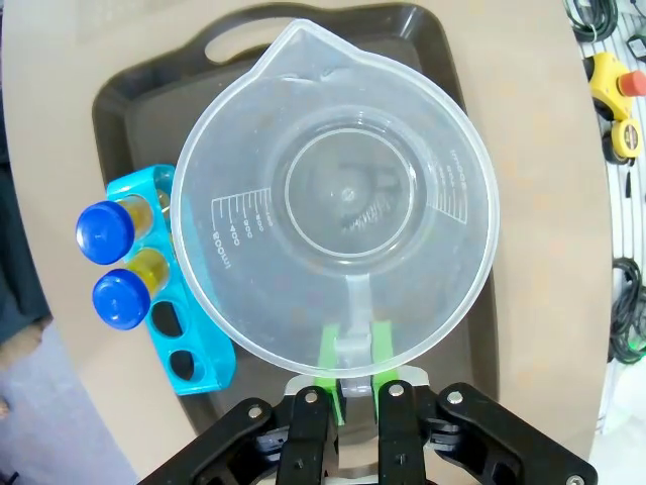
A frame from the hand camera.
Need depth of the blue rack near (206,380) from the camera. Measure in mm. Around 253 mm
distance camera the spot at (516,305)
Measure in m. Around 0.324 m
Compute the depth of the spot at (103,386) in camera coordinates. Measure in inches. Around 12.4 in
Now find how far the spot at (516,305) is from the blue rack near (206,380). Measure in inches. Around 11.4 in
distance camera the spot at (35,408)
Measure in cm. Around 128.7 cm
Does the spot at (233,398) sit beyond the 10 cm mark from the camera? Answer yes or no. Yes
